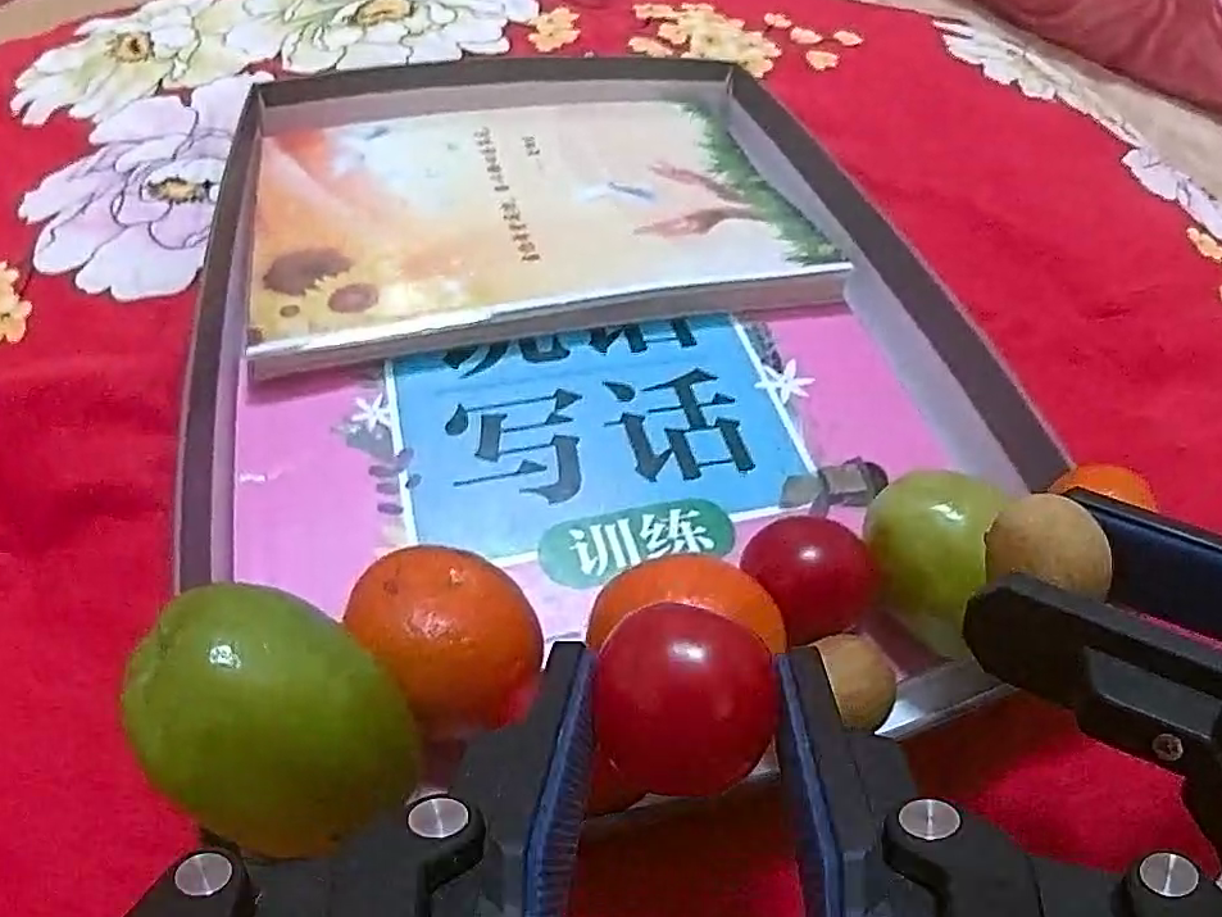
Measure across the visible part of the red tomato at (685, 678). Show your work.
True size ≈ 2.7 cm
Edge pixels: (685, 604), (685, 794)
Size in pixels = 794 - 604 = 190 px
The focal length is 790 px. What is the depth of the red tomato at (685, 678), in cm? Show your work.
Depth = focal length * true size / size in pixels = 790 * 2.7 / 190 = 11.2 cm
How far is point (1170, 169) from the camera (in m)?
0.405
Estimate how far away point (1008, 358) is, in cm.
27.3
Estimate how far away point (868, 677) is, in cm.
16.1
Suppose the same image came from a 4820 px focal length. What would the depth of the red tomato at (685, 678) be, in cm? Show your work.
Depth = focal length * true size / size in pixels = 4820 * 2.7 / 190 = 68.5 cm
